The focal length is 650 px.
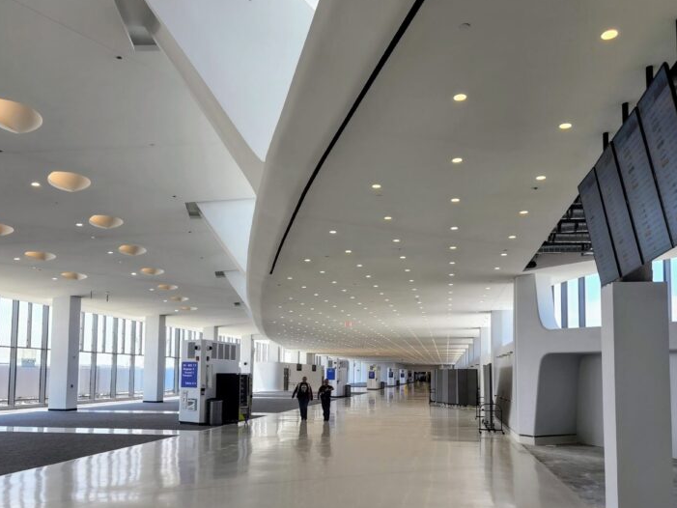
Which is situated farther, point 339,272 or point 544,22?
point 339,272

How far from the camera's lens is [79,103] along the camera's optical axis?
9.93 metres

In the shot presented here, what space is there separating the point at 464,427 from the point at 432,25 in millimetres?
18554

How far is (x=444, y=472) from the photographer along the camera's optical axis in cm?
1181

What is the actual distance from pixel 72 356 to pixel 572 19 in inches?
1234

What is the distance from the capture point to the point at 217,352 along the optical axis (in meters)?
23.8

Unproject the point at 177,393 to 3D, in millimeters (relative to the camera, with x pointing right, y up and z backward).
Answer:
(-13451, -11638, -53845)

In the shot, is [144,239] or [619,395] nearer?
[619,395]

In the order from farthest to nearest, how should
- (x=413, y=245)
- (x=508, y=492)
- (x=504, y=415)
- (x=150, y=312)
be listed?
(x=150, y=312), (x=504, y=415), (x=413, y=245), (x=508, y=492)

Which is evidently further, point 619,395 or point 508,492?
point 508,492

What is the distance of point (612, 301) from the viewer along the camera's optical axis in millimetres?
8516

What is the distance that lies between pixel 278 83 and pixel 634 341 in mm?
5806

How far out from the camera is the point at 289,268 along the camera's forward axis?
1828cm

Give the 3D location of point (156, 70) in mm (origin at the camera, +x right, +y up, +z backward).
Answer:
(-2512, 2545, -8932)

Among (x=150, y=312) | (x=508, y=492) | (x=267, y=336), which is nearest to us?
(x=508, y=492)

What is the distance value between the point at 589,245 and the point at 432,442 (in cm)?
653

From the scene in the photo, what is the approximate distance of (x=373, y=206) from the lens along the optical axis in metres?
11.3

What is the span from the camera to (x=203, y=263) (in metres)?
23.9

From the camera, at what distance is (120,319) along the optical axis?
46777 millimetres

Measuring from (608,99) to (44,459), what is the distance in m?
12.6

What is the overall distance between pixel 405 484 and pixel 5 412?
2559 centimetres

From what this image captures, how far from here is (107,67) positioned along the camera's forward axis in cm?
879

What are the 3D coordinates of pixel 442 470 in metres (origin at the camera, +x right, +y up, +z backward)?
(1.94, -4.04, -12.04)
